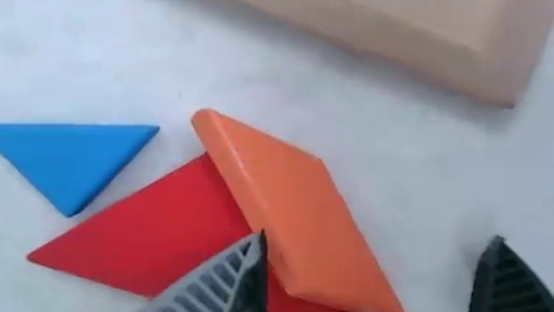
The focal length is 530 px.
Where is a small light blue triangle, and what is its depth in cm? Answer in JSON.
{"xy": [71, 159], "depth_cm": 14.5}
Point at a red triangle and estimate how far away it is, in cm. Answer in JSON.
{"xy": [146, 233], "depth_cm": 14.5}
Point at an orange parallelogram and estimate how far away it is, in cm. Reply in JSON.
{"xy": [292, 210], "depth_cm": 12.8}
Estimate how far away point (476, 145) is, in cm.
14.0
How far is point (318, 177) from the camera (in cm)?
14.1
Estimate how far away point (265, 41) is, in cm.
14.1
